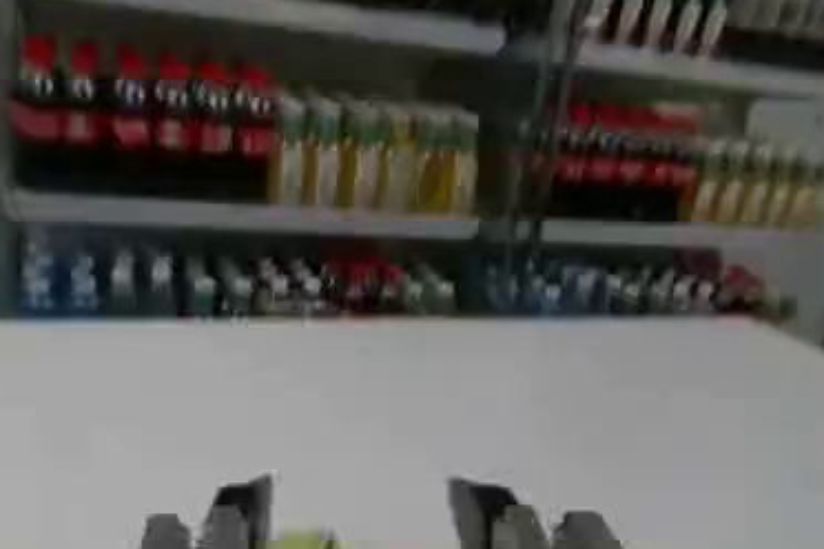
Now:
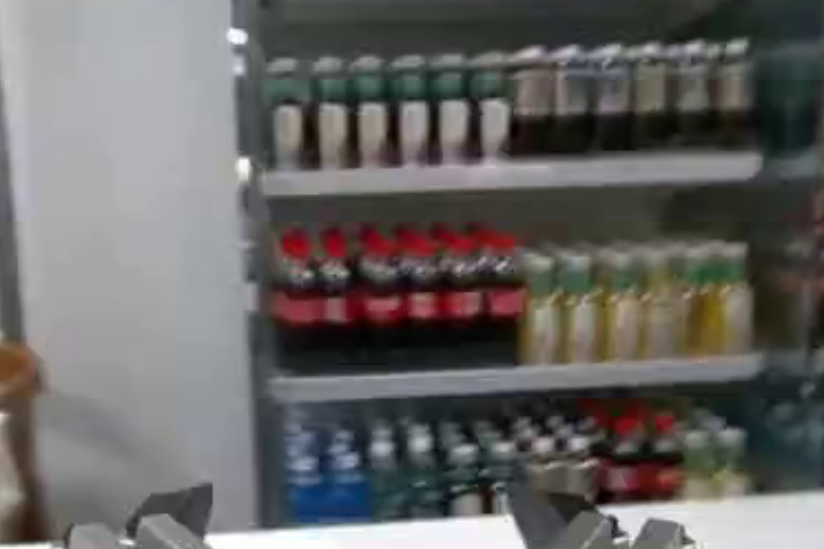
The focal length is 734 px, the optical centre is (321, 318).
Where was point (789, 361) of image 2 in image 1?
[498, 228]
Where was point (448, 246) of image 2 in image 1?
[204, 77]
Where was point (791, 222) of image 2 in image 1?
[521, 103]
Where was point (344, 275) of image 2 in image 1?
[91, 92]
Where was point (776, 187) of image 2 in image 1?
[512, 67]
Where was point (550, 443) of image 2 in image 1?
[287, 283]
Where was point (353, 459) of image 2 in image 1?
[91, 284]
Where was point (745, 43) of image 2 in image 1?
out of view
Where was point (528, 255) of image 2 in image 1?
[283, 97]
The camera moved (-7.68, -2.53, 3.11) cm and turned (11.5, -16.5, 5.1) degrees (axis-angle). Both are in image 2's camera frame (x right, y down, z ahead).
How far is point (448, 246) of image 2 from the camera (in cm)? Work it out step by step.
Same point in image 1: (204, 77)
Lens distortion: small
Corrected for the turn = (204, 77) rotated by (-11.5, 16.5, -5.1) degrees = (404, 235)
Shift in x = 404 - 448 = -44 px
Pixels from centre = 404 - 321 = 83 px
Depth = (focal length * move right - pixels from centre * move ahead) / shift = (734 * (-7.68) - 83 * 3.11) / (-44) = (-5637.12 - 258.13) / (-44) = -5895.25 / (-44) = 134.0 cm
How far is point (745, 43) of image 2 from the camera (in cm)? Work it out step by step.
Same point in image 1: out of view, so can't triangulate
Depth by eye: about 131.6 cm
